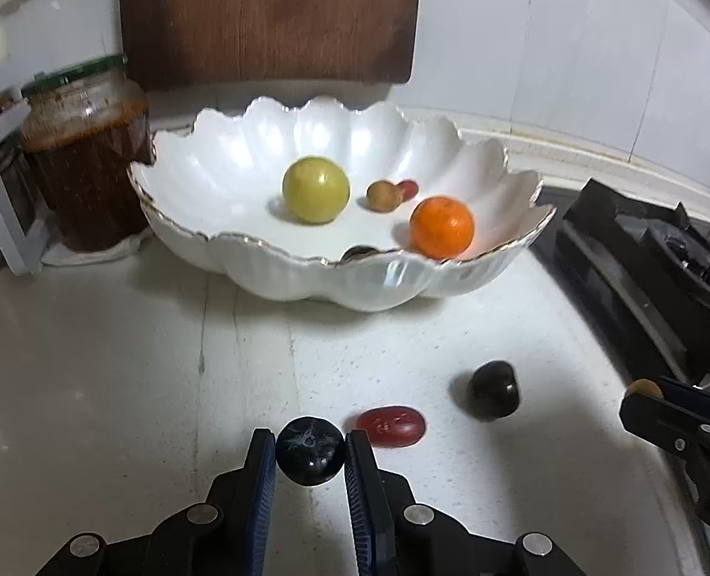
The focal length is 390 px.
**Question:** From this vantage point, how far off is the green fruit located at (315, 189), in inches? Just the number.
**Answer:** 10

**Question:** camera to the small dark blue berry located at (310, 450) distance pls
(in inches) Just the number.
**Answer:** 4

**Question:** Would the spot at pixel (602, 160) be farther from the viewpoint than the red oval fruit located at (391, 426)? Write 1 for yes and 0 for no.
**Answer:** 1

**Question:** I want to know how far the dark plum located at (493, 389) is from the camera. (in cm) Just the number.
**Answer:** 18

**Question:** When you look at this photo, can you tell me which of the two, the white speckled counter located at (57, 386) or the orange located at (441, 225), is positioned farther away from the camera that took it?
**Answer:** orange

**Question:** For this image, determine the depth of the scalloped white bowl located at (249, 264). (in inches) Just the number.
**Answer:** 7

